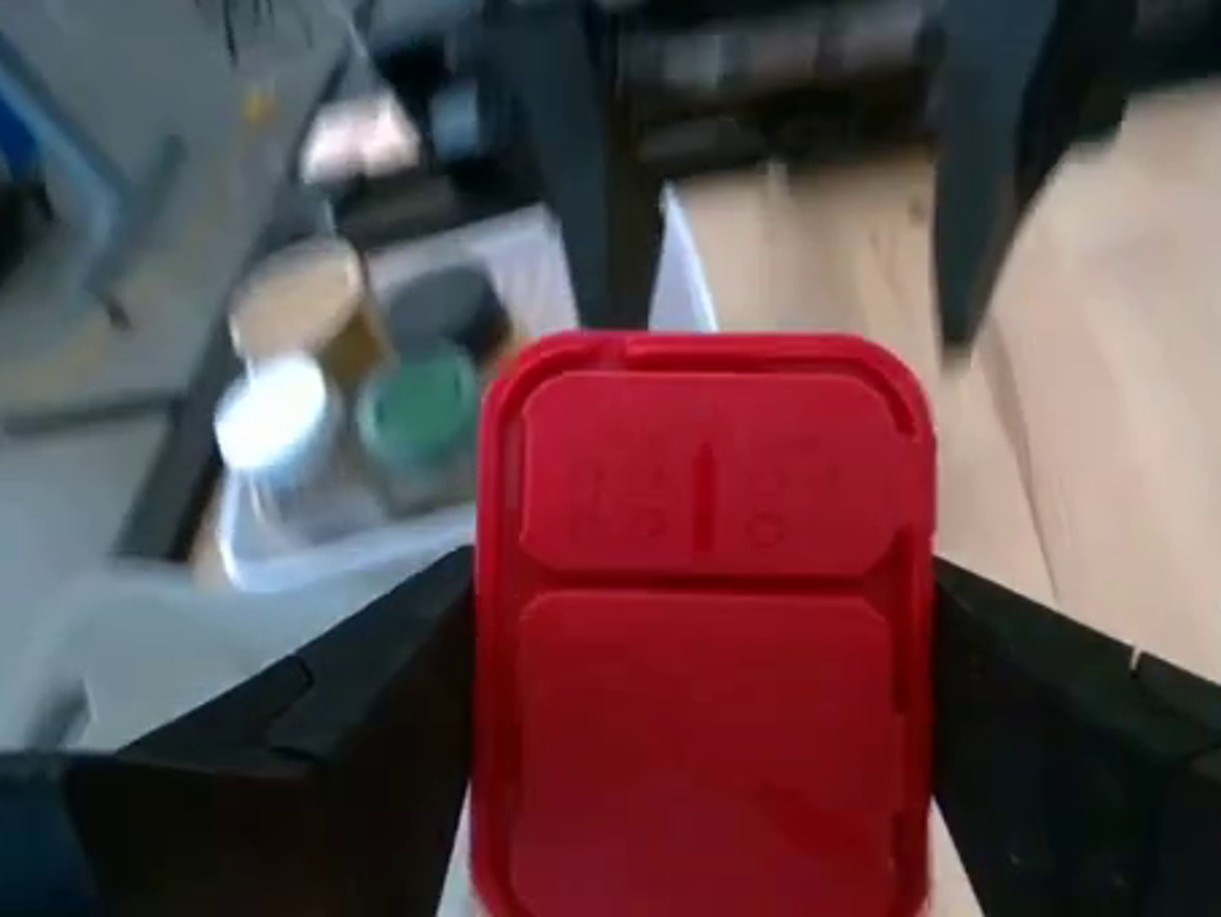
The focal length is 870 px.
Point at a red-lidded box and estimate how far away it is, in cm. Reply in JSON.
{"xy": [705, 619], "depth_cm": 8.5}
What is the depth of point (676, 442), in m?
0.09
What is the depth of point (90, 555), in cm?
176.2
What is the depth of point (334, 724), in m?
0.06
